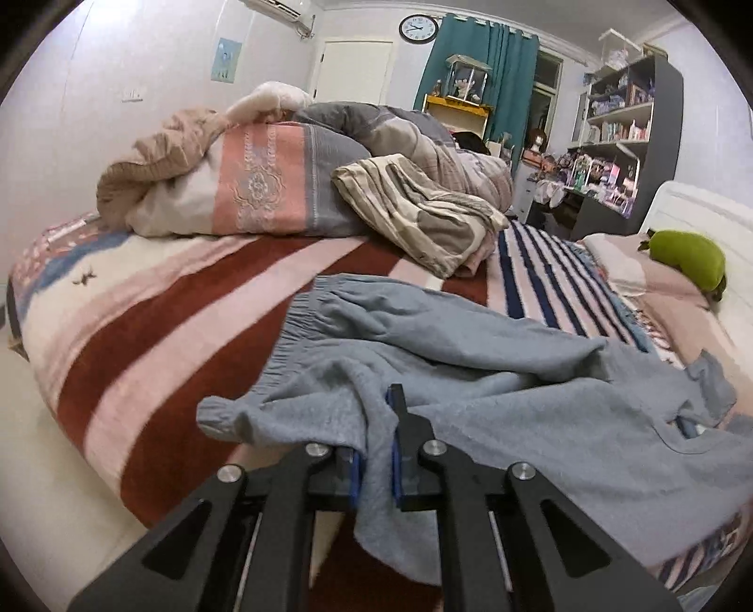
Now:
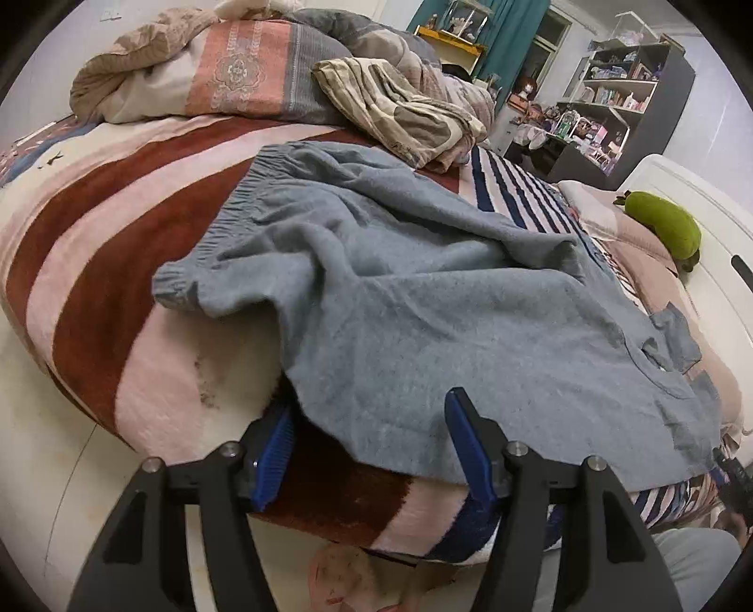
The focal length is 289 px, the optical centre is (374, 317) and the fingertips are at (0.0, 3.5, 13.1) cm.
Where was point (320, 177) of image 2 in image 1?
[351, 333]
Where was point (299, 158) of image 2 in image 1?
[328, 314]
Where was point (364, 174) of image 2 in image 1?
[394, 329]
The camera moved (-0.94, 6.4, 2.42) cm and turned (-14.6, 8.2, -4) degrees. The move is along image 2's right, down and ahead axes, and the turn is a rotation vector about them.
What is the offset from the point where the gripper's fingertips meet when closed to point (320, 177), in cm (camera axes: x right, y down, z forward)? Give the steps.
In image 1: (351, 333)
Lens distortion: too large to triangulate
Depth: about 21.4 cm
Right of the camera: about -4.4 cm
Down from the camera: about -11.5 cm
From the fingertips = (right, down, depth) - fingertips = (-4.4, -11.5, 21.4) - (0.0, 3.5, 13.1) = (-4.4, -15.0, 8.3) cm
If I closed now, would that point be between the fingertips? no
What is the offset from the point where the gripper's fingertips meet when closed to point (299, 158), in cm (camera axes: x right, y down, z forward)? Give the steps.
In image 1: (328, 314)
Lens distortion: too large to triangulate
Depth: about 20.6 cm
Right of the camera: about -6.1 cm
Down from the camera: about -13.1 cm
From the fingertips = (right, down, depth) - fingertips = (-6.1, -13.1, 20.6) - (0.0, 3.5, 13.1) = (-6.1, -16.6, 7.5) cm
If I closed now, would that point be between the fingertips? no
